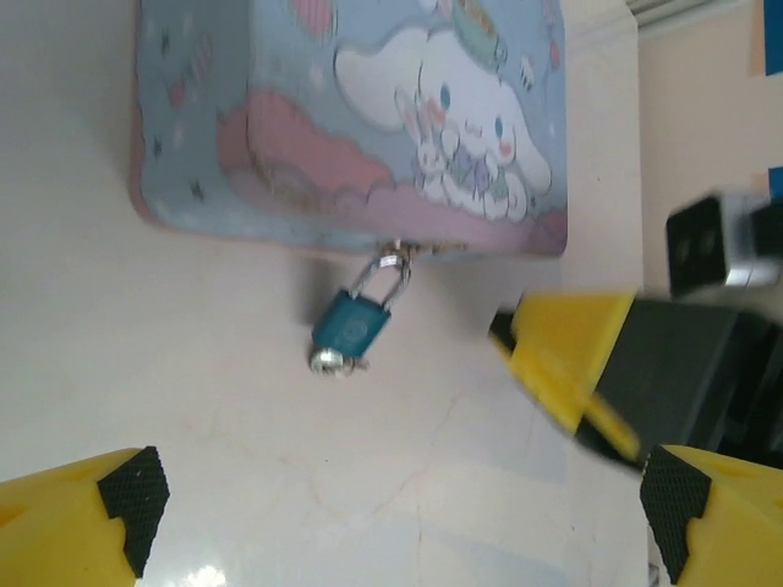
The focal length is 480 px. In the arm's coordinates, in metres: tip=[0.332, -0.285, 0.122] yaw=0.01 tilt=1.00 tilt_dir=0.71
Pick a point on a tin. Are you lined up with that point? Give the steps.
Tin: pixel (245, 111)
Where the gripper would land if lowered vertically: (167, 418)
Gap right in the image ≈ -0.021 m (as if seen from straight overhead; perspective puts the point's pixel right of the landing spot)
Gap up in the image ≈ 0.074 m
Image right, in the arm's axes = (cos(yaw), sin(yaw)) = (cos(0.01), sin(0.01)) = (1.000, 0.010)
Image up, in the arm's axes = (-sin(yaw), cos(yaw)) = (-0.010, 1.000)
Move = gap right * image right + gap up * image up = -0.021 * (1.000, 0.010) + 0.074 * (-0.010, 1.000) = (-0.022, 0.074) m
Target = tip + move = (0.332, -0.285) + (-0.022, 0.074) = (0.310, -0.211) m
Length of the move = sqrt((-0.022)^2 + 0.074^2) = 0.077 m
Lined up (within 0.02 m)? 0.077 >= 0.02, so no
